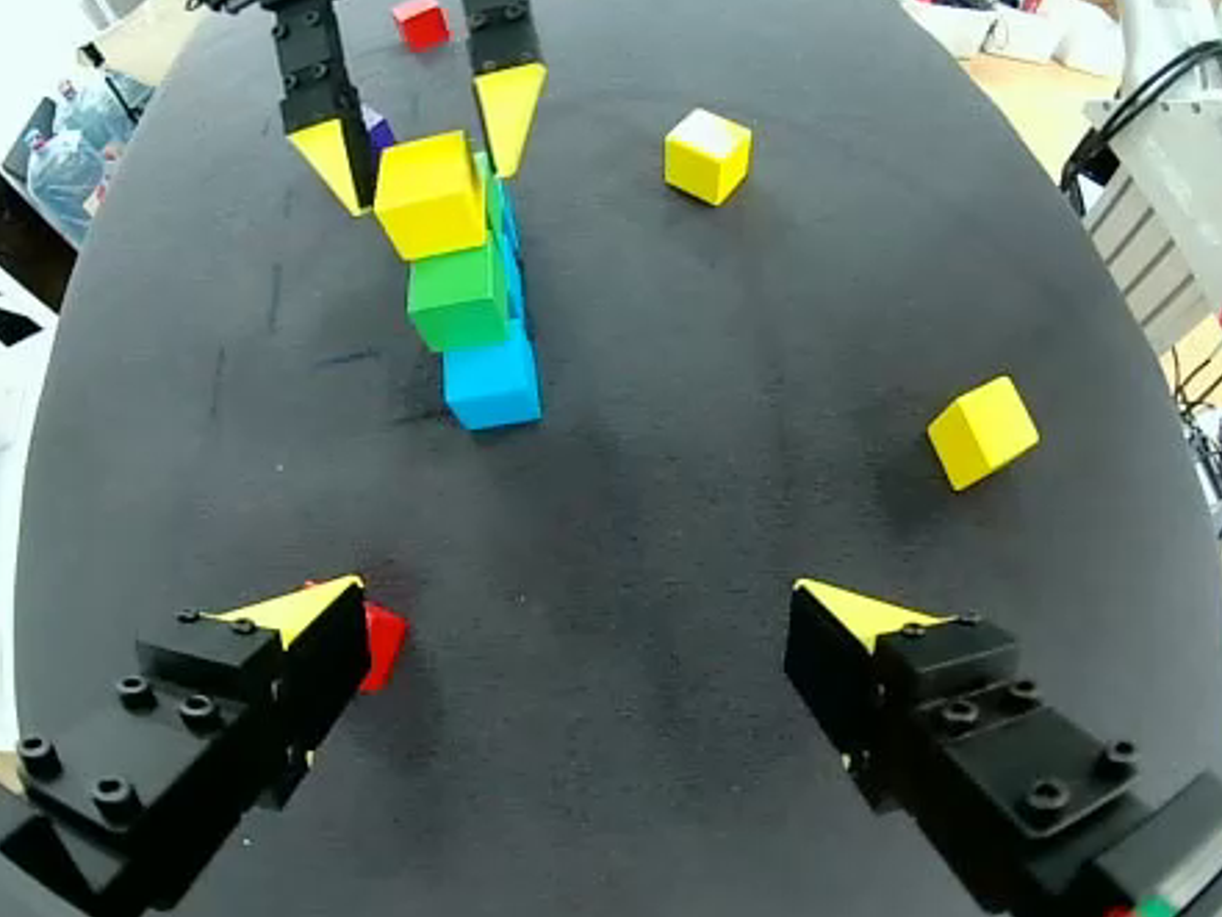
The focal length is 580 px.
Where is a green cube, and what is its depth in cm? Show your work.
Location: (458, 286)
Edges: (409, 300), (506, 287)
Apparent size = √((506 − 409)² + (300 − 287)²) = 98 px
Physical size ≈ 3.3 cm
Depth = focal length × physical size / apparent size = 580 × 3.3 / 98 = 19.5 cm
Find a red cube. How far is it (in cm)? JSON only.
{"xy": [422, 23], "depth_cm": 34.8}
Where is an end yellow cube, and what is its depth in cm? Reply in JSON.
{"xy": [705, 148], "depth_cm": 24.4}
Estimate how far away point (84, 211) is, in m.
1.41
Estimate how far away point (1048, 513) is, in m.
0.18
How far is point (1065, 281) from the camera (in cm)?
22.9
